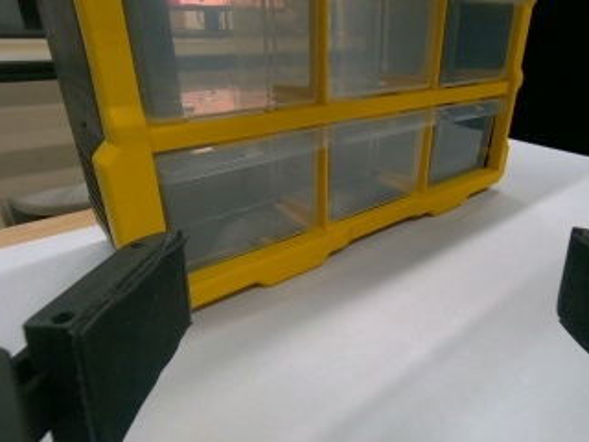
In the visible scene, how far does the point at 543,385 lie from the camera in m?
0.20

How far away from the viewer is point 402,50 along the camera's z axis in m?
0.30

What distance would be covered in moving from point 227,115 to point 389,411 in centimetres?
18.1

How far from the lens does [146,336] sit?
3.08 inches

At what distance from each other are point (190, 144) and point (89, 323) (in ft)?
0.56

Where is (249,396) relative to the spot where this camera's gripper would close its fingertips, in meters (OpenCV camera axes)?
(-0.042, 0.081, 0.090)

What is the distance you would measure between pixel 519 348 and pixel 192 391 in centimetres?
18.4

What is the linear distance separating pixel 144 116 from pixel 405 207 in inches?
9.30

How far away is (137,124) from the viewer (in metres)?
0.20

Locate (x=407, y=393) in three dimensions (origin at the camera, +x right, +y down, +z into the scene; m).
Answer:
(0.058, 0.088, 0.199)

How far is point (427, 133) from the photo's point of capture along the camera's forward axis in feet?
1.13

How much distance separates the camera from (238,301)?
0.27m

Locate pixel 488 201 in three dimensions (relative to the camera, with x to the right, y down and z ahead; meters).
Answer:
(0.208, -0.021, 0.411)

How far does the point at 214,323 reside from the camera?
0.25m

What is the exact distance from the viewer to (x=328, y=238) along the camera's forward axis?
306 mm

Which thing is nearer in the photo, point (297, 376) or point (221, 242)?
point (297, 376)

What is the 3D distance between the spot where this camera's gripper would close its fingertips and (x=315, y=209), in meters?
0.19

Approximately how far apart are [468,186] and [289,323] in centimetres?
25.6

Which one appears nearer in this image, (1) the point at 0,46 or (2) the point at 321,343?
(2) the point at 321,343

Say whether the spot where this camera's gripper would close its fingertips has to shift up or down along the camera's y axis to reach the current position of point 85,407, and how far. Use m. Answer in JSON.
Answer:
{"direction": "down", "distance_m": 0.021}

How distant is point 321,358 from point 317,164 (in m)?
0.13

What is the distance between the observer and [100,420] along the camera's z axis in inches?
2.60

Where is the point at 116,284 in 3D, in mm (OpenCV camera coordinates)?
(-31, 11, 73)

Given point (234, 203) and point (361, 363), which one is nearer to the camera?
point (361, 363)

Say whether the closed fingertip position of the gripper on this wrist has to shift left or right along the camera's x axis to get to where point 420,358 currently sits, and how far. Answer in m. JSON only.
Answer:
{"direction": "right", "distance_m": 0.051}

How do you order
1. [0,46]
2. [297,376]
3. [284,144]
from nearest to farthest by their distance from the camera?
[297,376]
[284,144]
[0,46]

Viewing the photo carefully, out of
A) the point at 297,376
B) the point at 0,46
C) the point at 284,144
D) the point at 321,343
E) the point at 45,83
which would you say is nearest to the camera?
the point at 297,376
